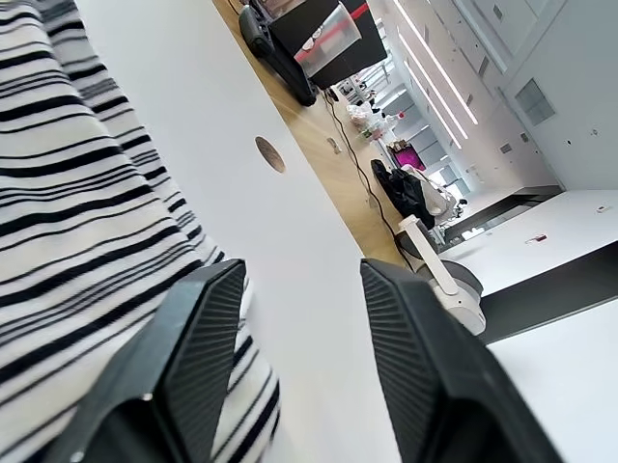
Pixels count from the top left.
Query: How much greater is the camera distance to the surface at (x=267, y=19) than to the surface at (x=259, y=375) (inches)? No need to be exact. Number only.
Result: 23
Query: Q: distance between the surface at (x=109, y=178) and the surface at (x=54, y=68) (inches)? No need to be exact. Number only.
Result: 3
Query: Distance between the surface at (x=259, y=375) and the surface at (x=282, y=135) please
In inches, please. No need to be exact. Number only.
Result: 14
